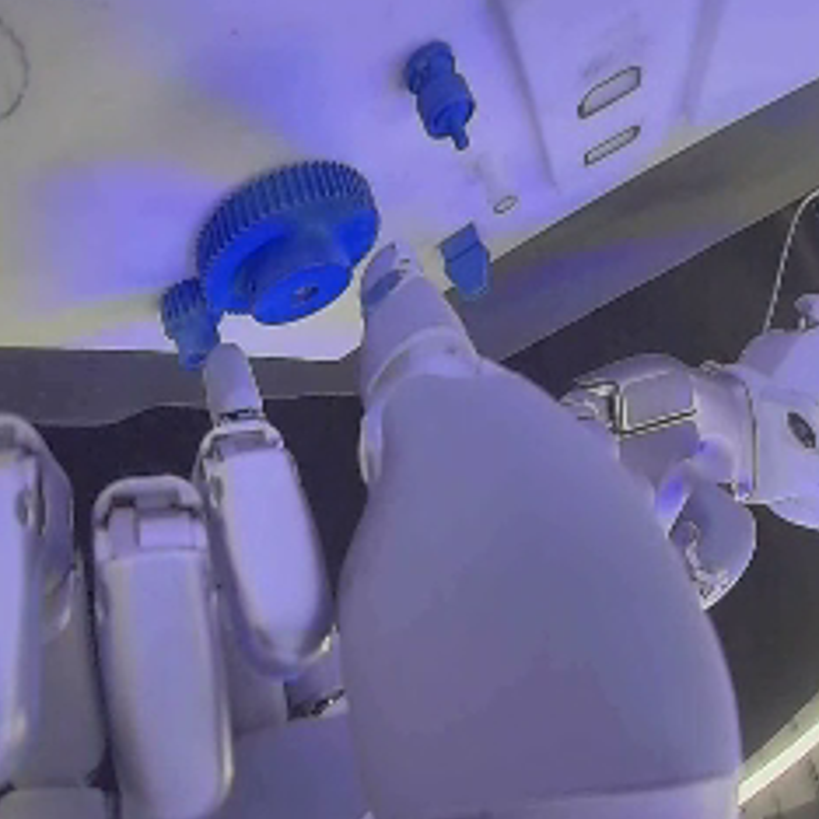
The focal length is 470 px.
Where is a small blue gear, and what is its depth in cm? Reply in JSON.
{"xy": [285, 243], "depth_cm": 13.3}
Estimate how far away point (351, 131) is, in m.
0.123
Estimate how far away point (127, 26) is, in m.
0.068
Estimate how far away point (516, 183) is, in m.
0.185
